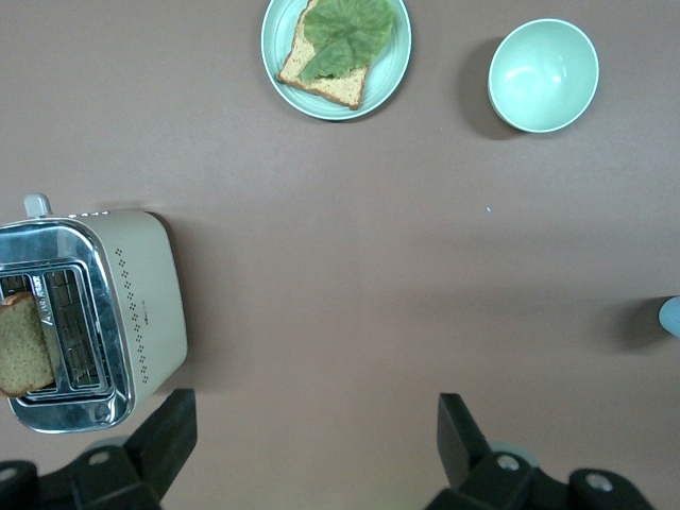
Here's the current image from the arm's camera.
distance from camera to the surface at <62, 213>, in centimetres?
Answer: about 61.5 cm
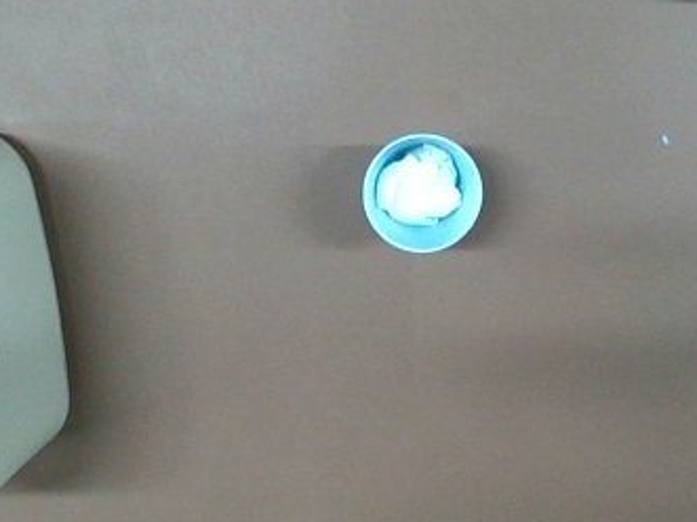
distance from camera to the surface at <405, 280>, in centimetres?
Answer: about 62.3 cm
